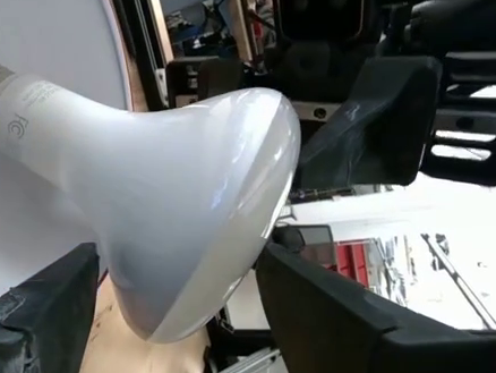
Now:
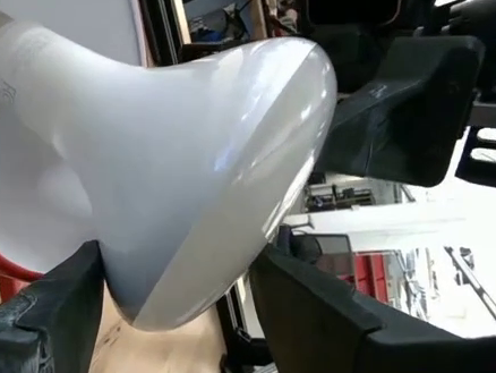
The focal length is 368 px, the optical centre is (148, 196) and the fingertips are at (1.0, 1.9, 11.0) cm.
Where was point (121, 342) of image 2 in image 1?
[102, 336]
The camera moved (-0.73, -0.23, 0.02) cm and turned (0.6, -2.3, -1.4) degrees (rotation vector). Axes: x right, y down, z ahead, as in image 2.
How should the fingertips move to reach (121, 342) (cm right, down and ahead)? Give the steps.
In image 1: (102, 336)
Lens distortion: small
With the camera's turn undone = (102, 336) rotated by (-0.6, 2.3, 1.4) degrees = (113, 339)
Shift in x = 113 − 121 = -8 px, too small to triangulate
Depth ≈ 33.9 cm
Right of the camera = (x − centre x) × depth ÷ focal length = (121 − 148) × 33.9 ÷ 368 = -2.5 cm
Down from the camera = (y − centre y) × depth ÷ focal length = (342 − 196) × 33.9 ÷ 368 = 13.4 cm
Offset = (right, down, depth) − fingertips = (-2.5, 13.4, 33.9) − (1.0, 1.9, 11.0) = (-3.5, 11.5, 22.9) cm
Would closing now pinch that exact spot? no
